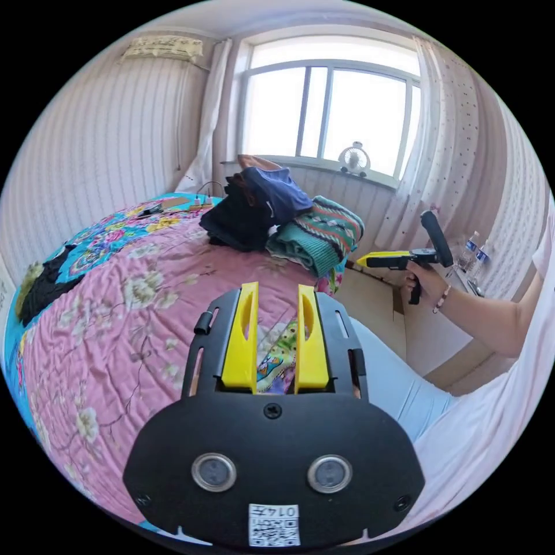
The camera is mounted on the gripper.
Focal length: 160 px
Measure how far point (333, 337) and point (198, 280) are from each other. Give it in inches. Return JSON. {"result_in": 20}
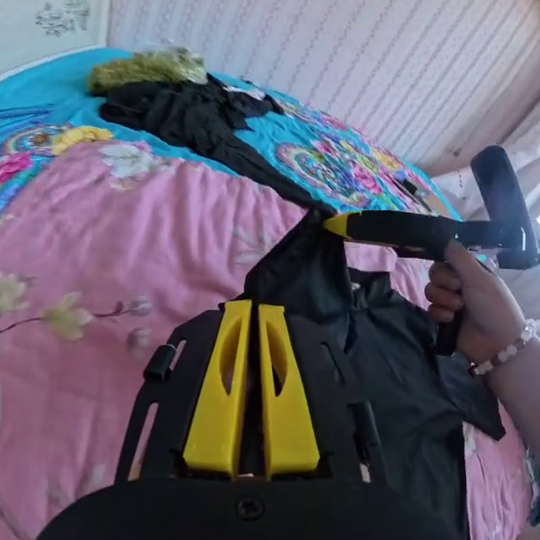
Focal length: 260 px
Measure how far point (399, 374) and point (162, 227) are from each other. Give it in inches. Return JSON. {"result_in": 18}
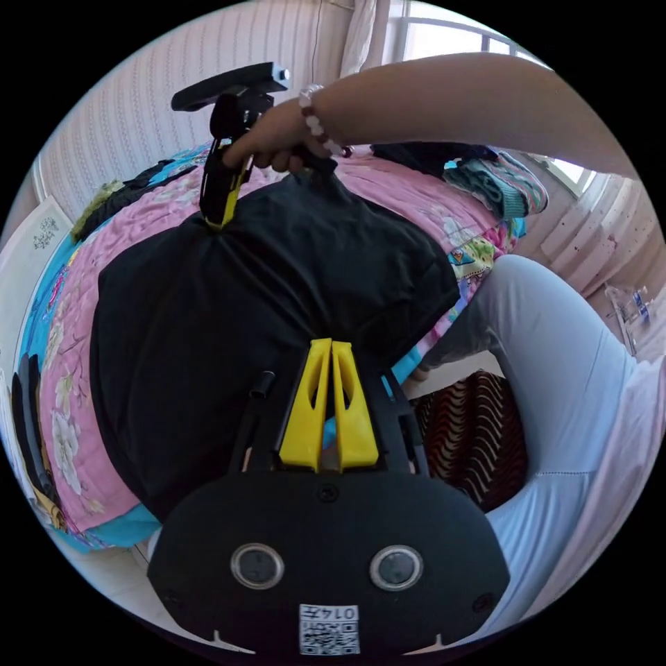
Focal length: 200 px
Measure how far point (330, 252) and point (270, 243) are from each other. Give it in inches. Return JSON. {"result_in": 3}
